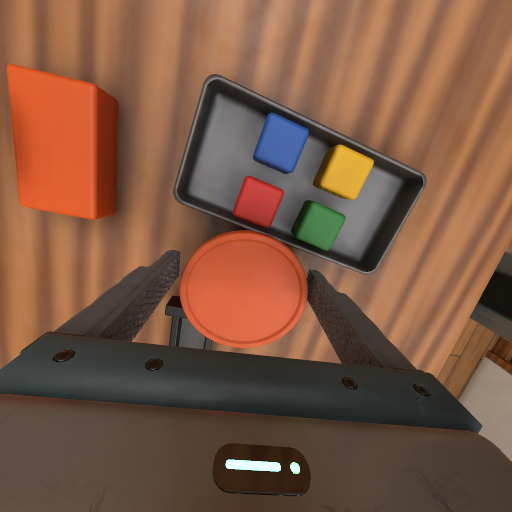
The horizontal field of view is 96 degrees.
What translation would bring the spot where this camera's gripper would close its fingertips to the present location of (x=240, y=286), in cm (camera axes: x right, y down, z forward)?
(-0.3, 1.0, -1.6)

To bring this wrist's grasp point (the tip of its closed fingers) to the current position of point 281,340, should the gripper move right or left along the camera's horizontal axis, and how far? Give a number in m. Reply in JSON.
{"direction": "right", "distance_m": 0.041}

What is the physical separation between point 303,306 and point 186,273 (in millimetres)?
102

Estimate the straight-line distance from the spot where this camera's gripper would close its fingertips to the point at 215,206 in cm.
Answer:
7.0

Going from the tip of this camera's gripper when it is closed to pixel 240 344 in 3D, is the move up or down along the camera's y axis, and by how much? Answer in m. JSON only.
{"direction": "down", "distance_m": 0.065}

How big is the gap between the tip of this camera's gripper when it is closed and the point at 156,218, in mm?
104

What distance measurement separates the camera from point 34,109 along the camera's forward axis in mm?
165

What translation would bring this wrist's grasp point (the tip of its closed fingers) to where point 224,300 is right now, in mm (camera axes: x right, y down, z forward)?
(-17, 23, -12)

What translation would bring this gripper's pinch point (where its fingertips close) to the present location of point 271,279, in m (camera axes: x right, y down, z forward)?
(0.023, 0.004, -0.017)

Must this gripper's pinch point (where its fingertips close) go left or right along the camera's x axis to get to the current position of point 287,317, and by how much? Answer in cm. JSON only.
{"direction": "right", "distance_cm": 3.8}

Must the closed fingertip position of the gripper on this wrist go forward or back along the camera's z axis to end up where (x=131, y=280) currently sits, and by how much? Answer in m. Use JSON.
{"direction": "back", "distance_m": 0.075}

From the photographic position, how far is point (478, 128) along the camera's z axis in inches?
8.40

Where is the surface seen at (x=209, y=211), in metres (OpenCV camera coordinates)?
(-0.040, -0.038, 0.197)

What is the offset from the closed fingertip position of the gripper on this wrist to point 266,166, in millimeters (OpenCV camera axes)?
(20, -98, 4)

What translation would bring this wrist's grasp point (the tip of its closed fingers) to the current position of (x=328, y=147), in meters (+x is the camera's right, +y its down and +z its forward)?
(0.076, -0.114, 0.001)

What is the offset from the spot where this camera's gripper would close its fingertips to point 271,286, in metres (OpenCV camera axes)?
(0.023, 0.010, -0.015)

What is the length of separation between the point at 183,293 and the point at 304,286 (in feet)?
0.331

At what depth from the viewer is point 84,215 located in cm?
18.9

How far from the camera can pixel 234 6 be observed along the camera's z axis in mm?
180

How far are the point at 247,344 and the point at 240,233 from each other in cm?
10.3
